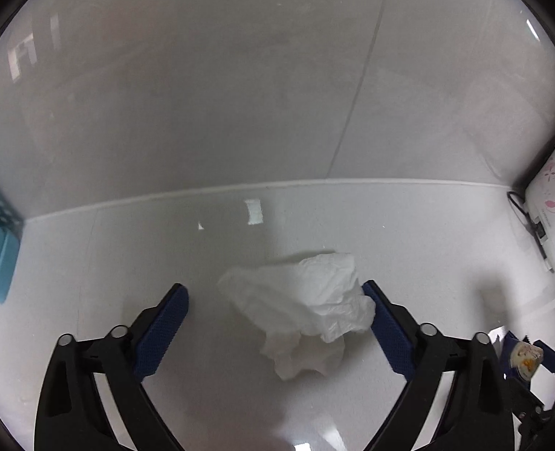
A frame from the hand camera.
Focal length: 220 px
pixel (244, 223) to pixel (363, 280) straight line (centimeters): 9
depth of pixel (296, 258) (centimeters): 14
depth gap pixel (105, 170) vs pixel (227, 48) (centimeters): 4
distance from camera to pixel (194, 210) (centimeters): 15
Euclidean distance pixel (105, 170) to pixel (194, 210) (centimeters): 7
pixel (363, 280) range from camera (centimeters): 13
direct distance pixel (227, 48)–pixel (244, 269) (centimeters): 12
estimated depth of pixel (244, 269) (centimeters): 13
